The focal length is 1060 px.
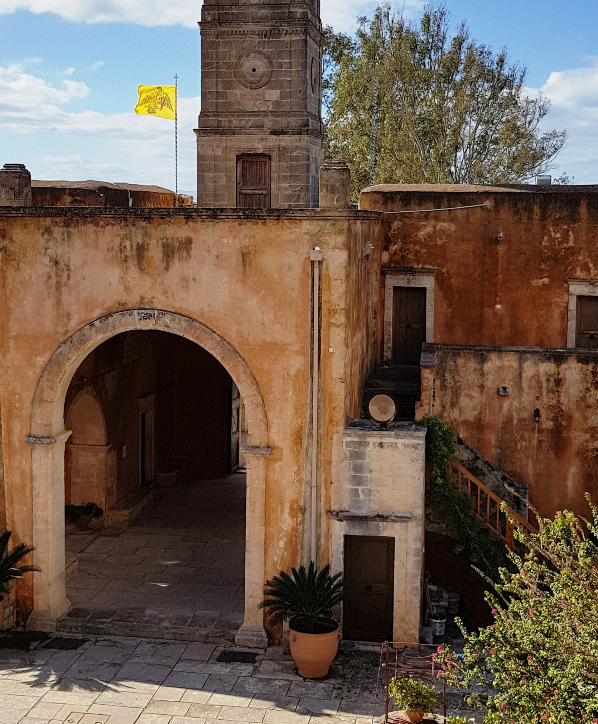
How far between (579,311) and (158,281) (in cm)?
1099

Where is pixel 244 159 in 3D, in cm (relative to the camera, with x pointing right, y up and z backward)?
(-118, 440, -2302)

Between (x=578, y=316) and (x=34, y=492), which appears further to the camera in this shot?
(x=578, y=316)

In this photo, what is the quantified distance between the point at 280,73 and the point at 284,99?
1.72ft

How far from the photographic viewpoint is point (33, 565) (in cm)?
1578

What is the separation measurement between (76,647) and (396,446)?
5.49 meters

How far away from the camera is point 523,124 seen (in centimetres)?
3503

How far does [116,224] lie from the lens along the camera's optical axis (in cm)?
1528

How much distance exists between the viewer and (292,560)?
1509cm

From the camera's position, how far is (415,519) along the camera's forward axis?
14.9m

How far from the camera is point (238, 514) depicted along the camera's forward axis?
22.5 meters

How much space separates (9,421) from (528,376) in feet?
27.6

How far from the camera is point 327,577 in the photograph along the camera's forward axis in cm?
1477

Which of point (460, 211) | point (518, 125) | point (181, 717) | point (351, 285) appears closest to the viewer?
point (181, 717)

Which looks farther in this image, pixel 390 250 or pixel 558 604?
pixel 390 250

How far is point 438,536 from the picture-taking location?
16.6 meters

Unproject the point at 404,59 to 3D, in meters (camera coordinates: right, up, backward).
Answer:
(3.49, 10.03, -35.45)

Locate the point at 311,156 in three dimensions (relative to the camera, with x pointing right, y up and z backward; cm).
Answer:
(26, 442, -2284)

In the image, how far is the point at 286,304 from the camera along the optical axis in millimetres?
14938

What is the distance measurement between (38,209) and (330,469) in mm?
5676

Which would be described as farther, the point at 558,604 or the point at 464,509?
the point at 464,509

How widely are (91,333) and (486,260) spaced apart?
10336 mm

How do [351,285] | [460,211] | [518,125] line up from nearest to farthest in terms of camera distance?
1. [351,285]
2. [460,211]
3. [518,125]
